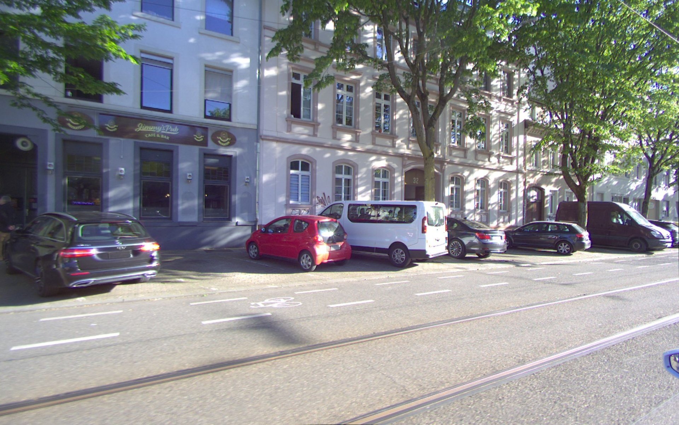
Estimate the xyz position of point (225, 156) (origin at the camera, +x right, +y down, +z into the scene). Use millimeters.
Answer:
(-4626, -2247, 13838)

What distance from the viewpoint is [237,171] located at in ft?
45.6

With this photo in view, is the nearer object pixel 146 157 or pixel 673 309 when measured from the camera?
pixel 673 309

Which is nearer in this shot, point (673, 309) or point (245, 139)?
point (673, 309)

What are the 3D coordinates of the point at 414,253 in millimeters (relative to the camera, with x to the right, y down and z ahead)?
(2129, 1082, 10283)

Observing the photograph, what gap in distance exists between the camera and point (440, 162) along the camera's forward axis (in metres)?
19.5

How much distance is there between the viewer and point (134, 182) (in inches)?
474

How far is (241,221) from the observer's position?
14.0 m

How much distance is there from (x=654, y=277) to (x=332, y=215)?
895 centimetres

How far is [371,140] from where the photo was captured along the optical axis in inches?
677

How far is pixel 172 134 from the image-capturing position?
41.3ft

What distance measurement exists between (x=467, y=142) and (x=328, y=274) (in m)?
15.3

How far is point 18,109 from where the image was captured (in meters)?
10.5

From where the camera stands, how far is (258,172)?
1436 centimetres

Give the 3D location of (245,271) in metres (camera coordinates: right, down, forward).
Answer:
(-2.36, 1.32, 8.53)

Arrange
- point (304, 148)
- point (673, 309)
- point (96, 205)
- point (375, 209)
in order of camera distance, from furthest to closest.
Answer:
point (304, 148)
point (96, 205)
point (375, 209)
point (673, 309)

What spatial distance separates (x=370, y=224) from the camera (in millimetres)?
11131

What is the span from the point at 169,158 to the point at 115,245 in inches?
276

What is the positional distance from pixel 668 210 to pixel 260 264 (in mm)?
45471

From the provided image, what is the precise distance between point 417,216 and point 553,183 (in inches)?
798

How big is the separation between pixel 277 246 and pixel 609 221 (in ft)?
62.0

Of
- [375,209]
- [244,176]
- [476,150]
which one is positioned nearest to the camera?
[375,209]

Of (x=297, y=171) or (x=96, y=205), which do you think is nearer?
(x=96, y=205)
